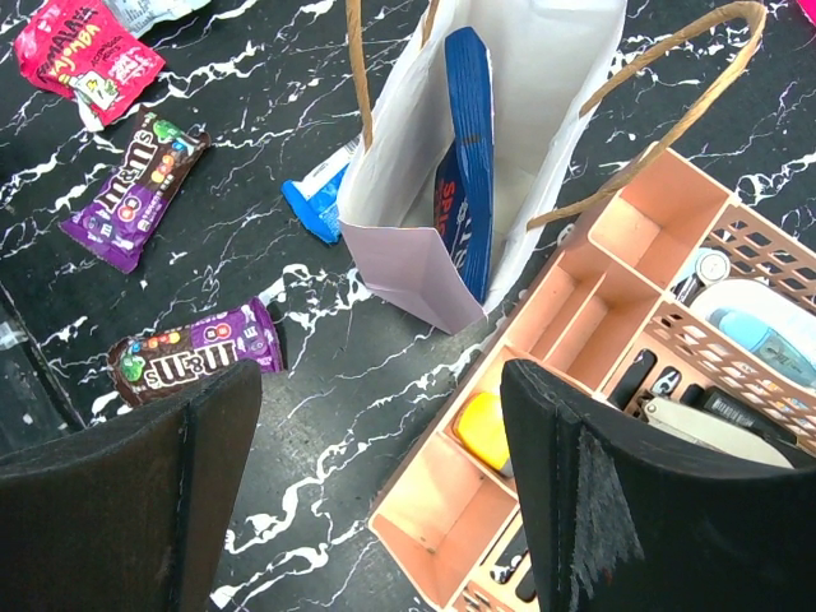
1. Quick check: the purple-brown packet near x=115, y=226 or the red packet near x=74, y=51, which is closer to the claw?
purple-brown packet
